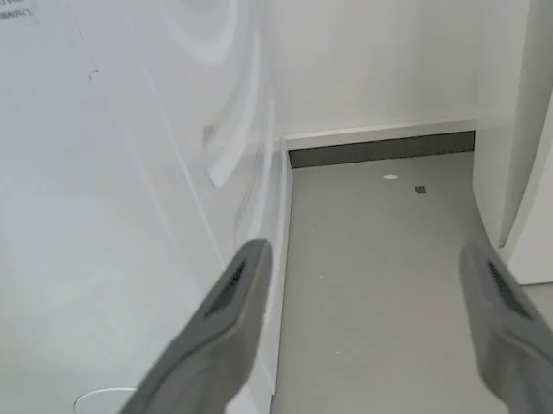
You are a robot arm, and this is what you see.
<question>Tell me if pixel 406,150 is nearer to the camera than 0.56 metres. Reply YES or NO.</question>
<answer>NO</answer>
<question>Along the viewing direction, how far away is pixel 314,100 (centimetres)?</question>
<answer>Depth: 82.3 centimetres.</answer>
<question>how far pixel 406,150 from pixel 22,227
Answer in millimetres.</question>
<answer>Approximately 684 millimetres.</answer>
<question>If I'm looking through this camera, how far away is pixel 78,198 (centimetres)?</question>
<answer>About 30.1 centimetres from the camera.</answer>
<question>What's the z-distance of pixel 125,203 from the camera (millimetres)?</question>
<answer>Depth: 302 millimetres.</answer>
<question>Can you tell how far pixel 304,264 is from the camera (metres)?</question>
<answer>I'd estimate 0.717 metres.</answer>
